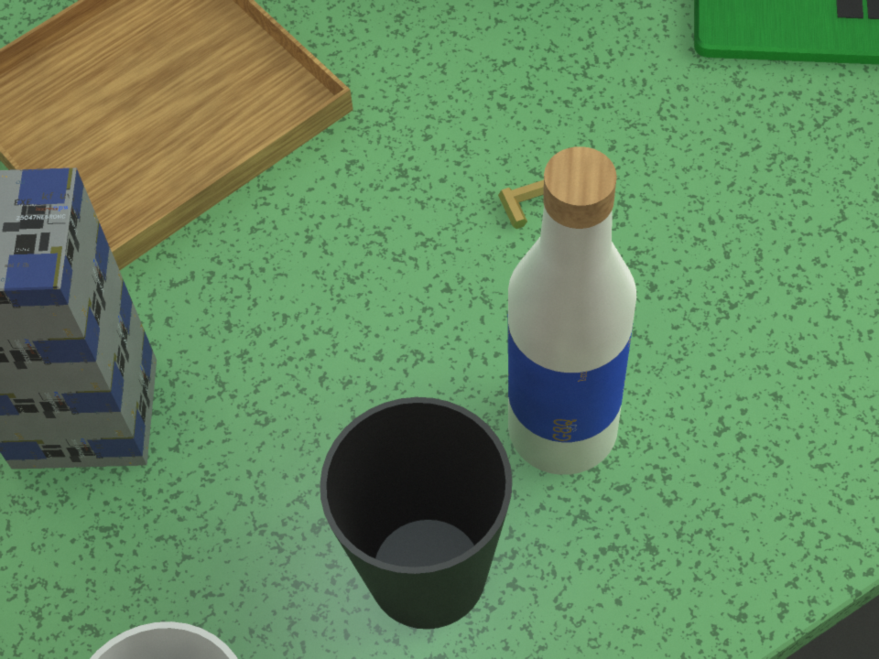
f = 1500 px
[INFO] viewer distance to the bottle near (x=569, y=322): 68 cm
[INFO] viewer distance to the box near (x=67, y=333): 70 cm
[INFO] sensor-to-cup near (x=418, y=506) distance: 78 cm
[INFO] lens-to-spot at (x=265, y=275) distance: 88 cm
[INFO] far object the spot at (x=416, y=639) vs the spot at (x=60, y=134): The spot at (x=60, y=134)
